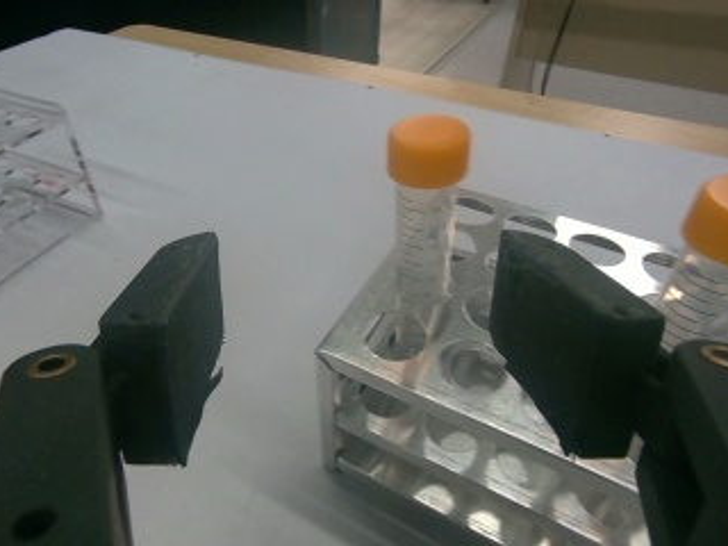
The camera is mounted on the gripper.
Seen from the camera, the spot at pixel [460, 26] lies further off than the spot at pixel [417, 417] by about 264 centimeters.
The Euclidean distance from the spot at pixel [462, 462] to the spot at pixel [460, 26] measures 305 centimeters.
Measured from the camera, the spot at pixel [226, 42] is 59 centimeters away.
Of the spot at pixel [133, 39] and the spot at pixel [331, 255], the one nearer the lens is the spot at pixel [331, 255].
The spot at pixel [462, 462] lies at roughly 15 centimeters from the camera.
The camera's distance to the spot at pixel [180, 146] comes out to 37 centimeters.
